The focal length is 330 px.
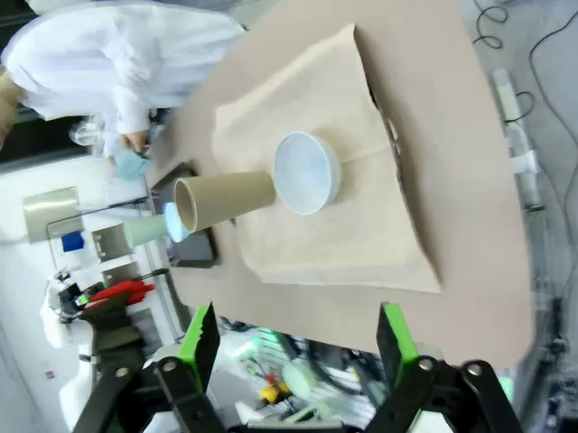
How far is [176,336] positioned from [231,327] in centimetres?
374.8

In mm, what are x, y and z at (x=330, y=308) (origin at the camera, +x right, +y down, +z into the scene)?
(69, 148, 557)

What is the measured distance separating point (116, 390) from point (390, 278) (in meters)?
0.402

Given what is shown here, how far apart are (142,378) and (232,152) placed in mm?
576

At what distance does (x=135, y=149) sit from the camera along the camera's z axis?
0.810m

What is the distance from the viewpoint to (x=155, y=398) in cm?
9.0

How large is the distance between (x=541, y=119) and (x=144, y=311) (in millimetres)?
4659

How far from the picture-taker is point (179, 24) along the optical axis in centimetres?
72.6

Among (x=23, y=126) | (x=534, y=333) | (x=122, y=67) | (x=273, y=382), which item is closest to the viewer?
(x=534, y=333)

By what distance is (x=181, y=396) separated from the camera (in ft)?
0.277

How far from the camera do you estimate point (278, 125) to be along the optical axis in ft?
1.713

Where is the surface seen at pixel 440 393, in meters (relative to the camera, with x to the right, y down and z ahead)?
(0.048, 0.054, 0.088)

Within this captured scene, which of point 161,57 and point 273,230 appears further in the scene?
point 161,57

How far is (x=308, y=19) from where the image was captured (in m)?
0.427

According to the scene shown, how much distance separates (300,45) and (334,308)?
17.03 inches

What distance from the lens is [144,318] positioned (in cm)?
413.7

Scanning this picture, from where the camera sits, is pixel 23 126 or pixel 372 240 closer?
pixel 372 240

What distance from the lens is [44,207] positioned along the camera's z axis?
3.377 m

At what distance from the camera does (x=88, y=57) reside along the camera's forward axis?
2.147ft

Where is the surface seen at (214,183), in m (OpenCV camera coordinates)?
(-0.116, -0.061, 0.491)

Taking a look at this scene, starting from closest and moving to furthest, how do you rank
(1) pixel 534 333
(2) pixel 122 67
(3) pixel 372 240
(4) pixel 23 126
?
1. (1) pixel 534 333
2. (3) pixel 372 240
3. (2) pixel 122 67
4. (4) pixel 23 126

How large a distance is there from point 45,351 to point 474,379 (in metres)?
4.810

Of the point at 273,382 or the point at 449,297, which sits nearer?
the point at 449,297
